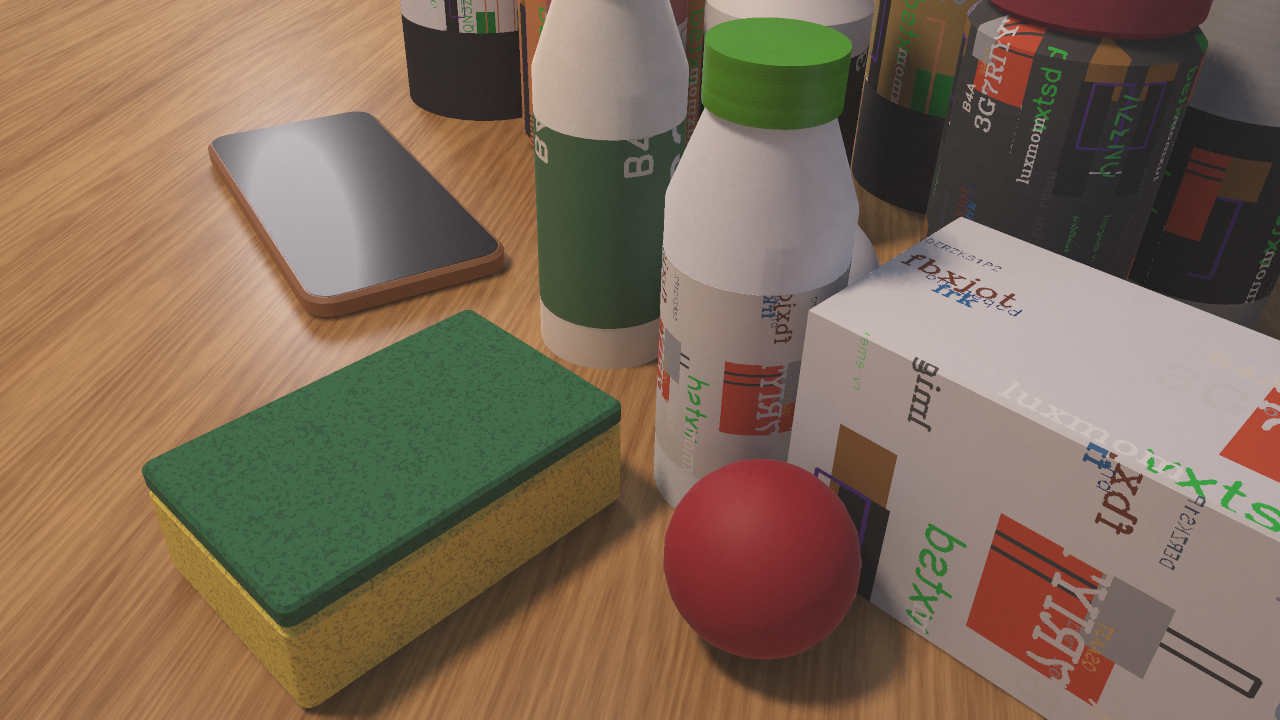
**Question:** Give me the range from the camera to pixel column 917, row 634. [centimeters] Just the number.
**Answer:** 24

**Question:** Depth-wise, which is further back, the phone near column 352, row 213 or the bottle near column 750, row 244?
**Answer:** phone

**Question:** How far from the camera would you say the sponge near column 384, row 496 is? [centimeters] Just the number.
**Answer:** 22

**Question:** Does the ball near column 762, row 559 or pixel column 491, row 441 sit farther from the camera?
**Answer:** pixel column 491, row 441

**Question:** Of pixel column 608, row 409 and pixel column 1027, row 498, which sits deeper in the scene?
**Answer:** pixel column 608, row 409

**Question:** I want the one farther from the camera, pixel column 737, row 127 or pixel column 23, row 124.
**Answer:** pixel column 23, row 124

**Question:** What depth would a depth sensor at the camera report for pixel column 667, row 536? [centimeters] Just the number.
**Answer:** 22

